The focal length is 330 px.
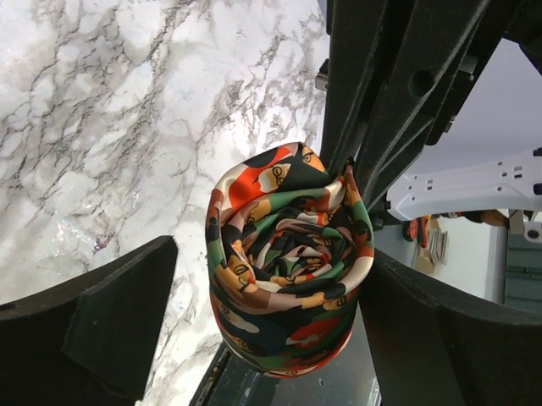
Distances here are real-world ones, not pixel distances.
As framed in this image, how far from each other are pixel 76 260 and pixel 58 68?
170 mm

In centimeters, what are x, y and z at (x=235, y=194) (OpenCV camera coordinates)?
(-1.3, -0.4, 11.9)

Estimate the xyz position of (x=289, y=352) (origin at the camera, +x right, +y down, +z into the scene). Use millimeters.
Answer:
(5, 50, 113)

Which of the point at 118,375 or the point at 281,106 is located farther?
the point at 281,106

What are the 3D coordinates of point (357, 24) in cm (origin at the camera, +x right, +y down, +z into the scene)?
(3.1, -6.8, 12.1)

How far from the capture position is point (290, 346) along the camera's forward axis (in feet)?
0.358

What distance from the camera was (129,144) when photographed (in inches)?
13.25

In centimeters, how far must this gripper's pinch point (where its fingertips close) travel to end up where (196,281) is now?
27.6

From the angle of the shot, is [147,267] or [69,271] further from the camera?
[69,271]

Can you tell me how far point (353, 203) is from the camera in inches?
5.21

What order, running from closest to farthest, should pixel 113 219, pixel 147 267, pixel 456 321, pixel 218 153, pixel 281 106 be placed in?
1. pixel 456 321
2. pixel 147 267
3. pixel 113 219
4. pixel 218 153
5. pixel 281 106

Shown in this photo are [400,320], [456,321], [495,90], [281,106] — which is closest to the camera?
[456,321]

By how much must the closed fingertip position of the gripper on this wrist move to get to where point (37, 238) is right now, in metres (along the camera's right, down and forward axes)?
(-0.190, 0.007, 0.124)

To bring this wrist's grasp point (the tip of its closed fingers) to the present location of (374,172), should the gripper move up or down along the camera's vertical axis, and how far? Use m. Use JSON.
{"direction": "up", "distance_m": 0.033}

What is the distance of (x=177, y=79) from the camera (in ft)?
1.253

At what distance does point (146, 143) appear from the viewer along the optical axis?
0.352m

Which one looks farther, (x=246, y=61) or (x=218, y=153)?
(x=246, y=61)

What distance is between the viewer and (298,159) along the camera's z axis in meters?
0.127

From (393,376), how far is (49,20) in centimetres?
36.0

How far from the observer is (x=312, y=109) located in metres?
0.607

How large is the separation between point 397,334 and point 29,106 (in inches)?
12.53

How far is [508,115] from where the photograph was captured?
0.626 metres

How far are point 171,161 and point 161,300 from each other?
272mm

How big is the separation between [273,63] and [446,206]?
33.5 centimetres

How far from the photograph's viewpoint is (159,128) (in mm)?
364

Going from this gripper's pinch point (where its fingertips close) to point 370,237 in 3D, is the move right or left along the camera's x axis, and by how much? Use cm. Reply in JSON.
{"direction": "right", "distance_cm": 4.1}
